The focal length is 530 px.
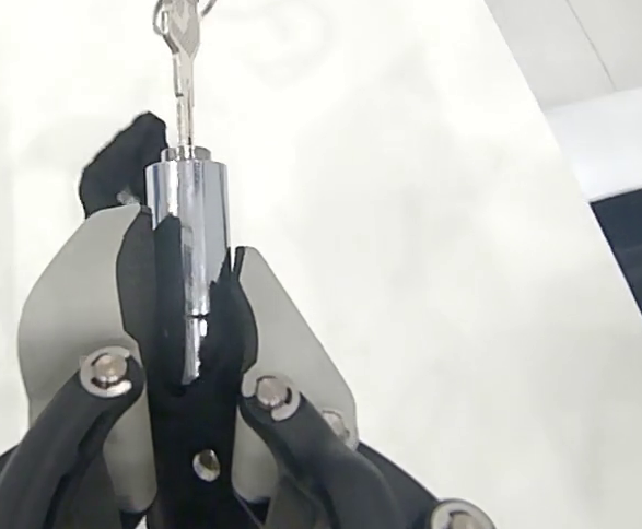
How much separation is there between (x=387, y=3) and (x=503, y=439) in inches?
10.93

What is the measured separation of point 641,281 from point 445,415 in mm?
531

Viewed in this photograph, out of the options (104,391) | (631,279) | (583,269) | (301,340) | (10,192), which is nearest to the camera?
(104,391)

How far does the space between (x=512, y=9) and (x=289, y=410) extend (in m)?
1.35

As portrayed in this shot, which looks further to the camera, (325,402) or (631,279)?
(631,279)

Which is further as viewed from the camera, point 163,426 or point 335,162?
point 335,162

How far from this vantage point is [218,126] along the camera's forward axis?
1.019 feet

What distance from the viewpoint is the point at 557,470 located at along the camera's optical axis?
280 mm

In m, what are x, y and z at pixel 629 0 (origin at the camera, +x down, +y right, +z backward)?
(-0.593, 0.688, -1.303)

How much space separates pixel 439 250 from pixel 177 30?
21.8 centimetres

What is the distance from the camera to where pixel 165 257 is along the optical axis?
4.35 inches

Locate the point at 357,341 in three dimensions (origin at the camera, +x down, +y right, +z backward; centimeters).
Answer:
(4.0, 1.8, -28.2)

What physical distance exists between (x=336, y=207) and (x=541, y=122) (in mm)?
143

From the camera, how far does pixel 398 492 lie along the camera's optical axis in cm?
8.5

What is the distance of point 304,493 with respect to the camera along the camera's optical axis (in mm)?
79

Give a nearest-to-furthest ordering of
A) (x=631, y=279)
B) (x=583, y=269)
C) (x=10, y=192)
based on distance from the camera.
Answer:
(x=10, y=192) → (x=583, y=269) → (x=631, y=279)

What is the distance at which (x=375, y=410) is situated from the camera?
0.892 ft

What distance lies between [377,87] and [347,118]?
3.1 cm

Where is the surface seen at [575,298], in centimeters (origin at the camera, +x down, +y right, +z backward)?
(1.8, 13.5, -31.4)

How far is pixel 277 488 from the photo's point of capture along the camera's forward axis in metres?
0.09

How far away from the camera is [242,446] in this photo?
8.8 centimetres

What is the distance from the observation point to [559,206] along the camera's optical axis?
33.3 centimetres
